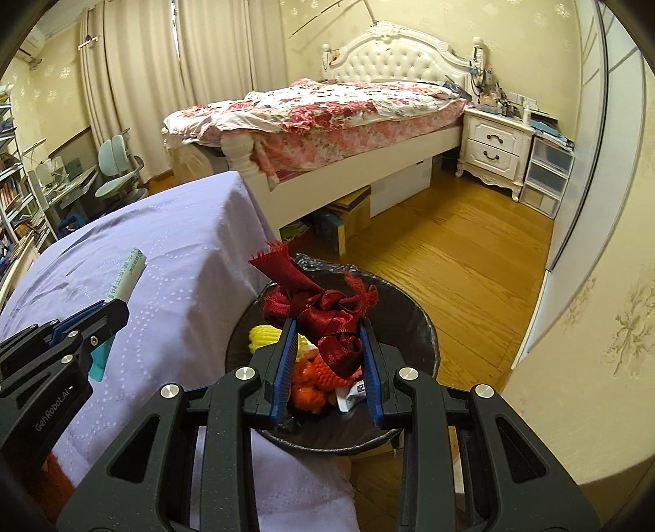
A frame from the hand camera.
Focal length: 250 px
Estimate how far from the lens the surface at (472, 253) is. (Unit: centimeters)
106.8

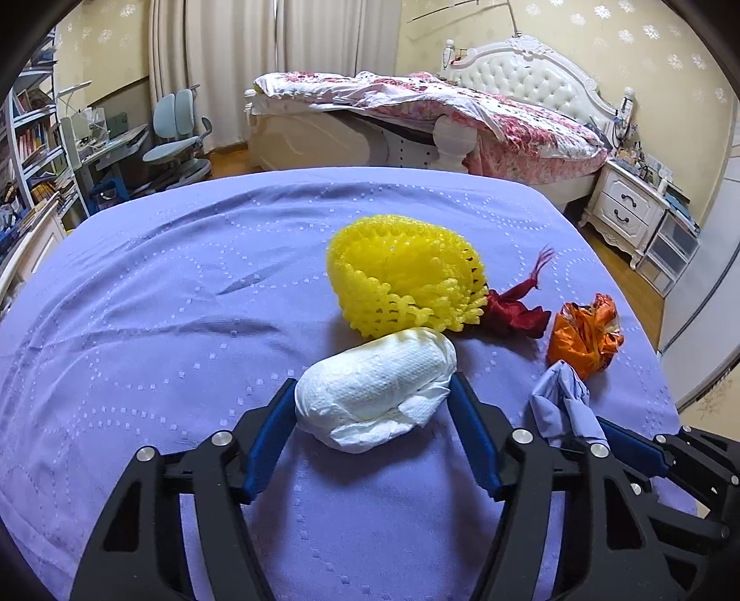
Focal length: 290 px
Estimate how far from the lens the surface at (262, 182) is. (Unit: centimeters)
28.5

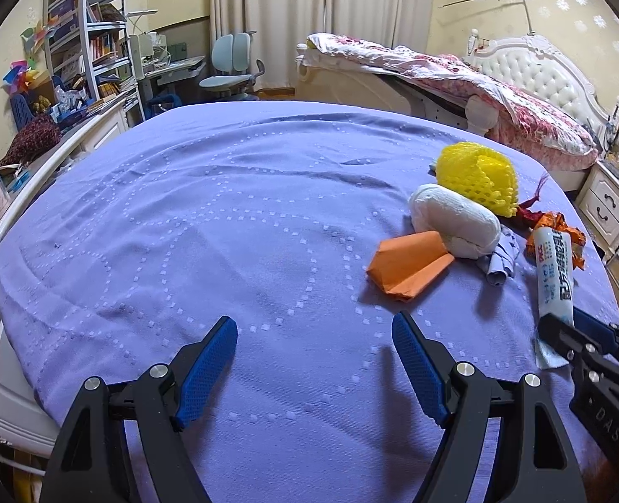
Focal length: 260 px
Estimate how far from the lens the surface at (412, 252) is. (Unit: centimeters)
13.9

